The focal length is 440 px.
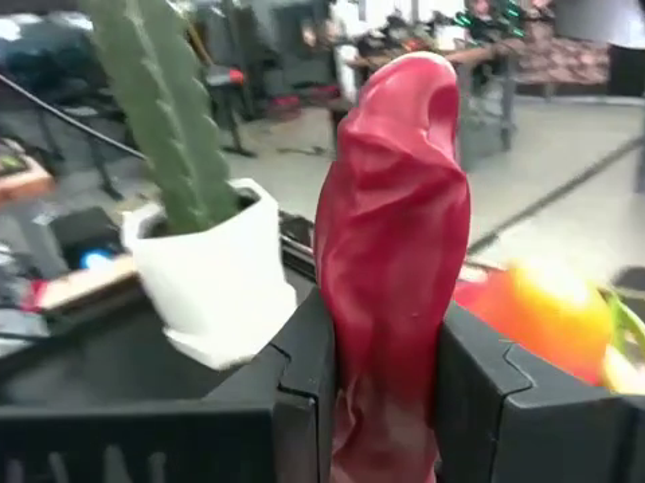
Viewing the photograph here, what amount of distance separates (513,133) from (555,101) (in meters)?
0.737

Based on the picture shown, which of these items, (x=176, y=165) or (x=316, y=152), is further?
(x=316, y=152)

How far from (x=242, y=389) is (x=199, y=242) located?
0.300 meters

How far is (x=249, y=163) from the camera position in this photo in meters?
4.029

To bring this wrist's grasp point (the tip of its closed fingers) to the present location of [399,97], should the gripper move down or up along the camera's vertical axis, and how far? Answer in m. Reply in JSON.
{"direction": "up", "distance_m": 0.043}

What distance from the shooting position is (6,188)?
1353mm

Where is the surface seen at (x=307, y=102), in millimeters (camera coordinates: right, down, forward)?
(-176, -1647, 5188)

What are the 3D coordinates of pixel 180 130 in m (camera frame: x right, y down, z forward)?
(-0.114, -0.090, 0.359)

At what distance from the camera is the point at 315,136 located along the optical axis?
446.3 cm

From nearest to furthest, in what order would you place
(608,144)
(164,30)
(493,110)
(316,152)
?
1. (164,30)
2. (608,144)
3. (493,110)
4. (316,152)

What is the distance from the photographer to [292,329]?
0.082 meters

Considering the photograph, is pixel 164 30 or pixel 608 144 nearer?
pixel 164 30

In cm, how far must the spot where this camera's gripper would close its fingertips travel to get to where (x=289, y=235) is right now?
51.4

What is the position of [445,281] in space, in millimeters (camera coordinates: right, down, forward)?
(23, 7, 80)

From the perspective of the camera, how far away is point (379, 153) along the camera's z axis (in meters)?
0.076

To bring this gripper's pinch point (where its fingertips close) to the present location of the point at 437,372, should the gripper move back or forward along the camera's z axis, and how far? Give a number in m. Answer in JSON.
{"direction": "back", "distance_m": 0.024}

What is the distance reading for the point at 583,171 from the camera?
9.126 feet

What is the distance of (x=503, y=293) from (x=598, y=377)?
0.044 m

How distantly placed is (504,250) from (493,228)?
23.2 centimetres

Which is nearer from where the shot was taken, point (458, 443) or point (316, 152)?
point (458, 443)

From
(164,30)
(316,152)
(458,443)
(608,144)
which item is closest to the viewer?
(458,443)

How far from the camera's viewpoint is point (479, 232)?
7.513 feet

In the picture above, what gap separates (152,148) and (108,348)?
0.237 meters

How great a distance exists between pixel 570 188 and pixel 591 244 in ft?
2.320

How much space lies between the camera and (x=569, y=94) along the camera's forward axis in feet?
12.869

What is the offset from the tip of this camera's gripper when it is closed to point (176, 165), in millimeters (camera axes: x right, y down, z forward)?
(-136, -80, 257)

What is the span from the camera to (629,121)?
353.2 cm
